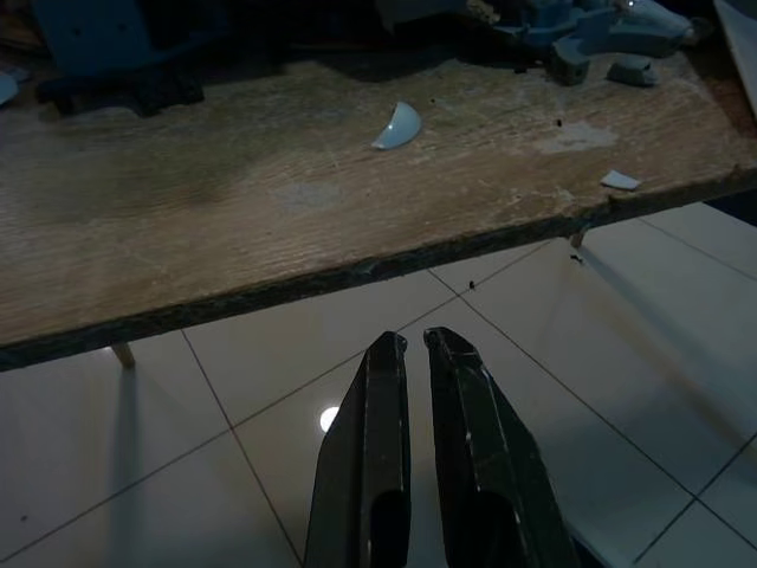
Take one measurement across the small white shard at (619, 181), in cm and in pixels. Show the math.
Physical span ≈ 1.0 cm
Opposite edges: (605, 176), (636, 187)
Apparent span = √((636 - 605)² + (187 - 176)²) = 33 px
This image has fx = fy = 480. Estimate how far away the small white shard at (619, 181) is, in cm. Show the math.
Distance from the camera = focal length × physical span / apparent span = 480 × 1.0 / 33 = 14.5 cm
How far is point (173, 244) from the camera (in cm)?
14.6
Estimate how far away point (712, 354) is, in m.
0.948
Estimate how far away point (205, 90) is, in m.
0.222
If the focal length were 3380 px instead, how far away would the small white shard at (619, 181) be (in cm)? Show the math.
Distance from the camera = focal length × physical span / apparent span = 3380 × 1.0 / 33 = 102.4 cm
